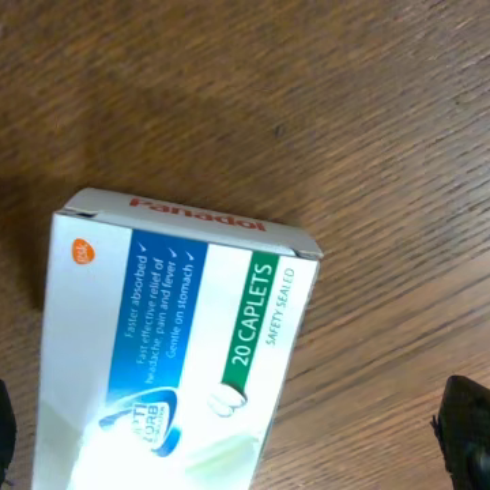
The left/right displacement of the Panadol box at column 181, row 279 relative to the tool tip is 8 millimeters to the left.
